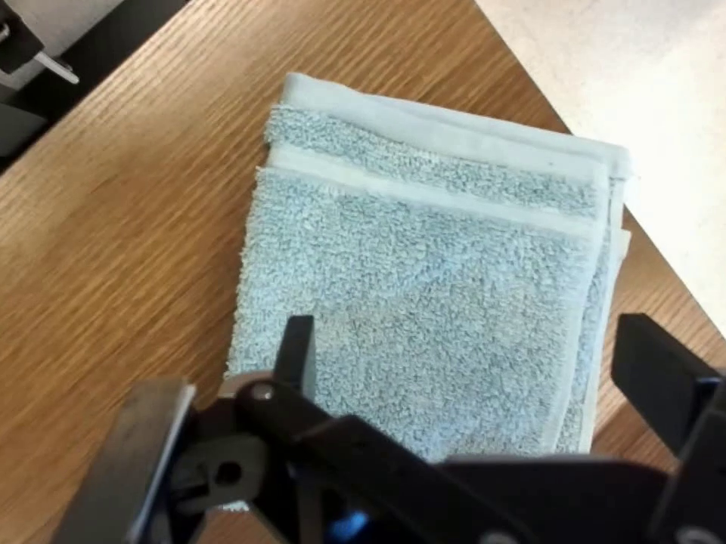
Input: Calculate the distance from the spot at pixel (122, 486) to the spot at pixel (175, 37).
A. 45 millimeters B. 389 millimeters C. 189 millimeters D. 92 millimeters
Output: C. 189 millimeters
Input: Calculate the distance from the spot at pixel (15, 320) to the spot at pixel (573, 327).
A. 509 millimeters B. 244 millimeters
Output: B. 244 millimeters
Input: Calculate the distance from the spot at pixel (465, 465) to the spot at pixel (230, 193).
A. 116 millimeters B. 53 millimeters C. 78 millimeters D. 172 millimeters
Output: D. 172 millimeters
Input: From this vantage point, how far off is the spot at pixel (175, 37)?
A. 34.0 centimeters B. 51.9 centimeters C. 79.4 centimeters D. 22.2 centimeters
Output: D. 22.2 centimeters
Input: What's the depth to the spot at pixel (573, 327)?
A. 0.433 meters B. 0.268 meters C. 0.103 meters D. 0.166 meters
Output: B. 0.268 meters
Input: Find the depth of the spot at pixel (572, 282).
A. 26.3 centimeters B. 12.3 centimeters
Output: A. 26.3 centimeters
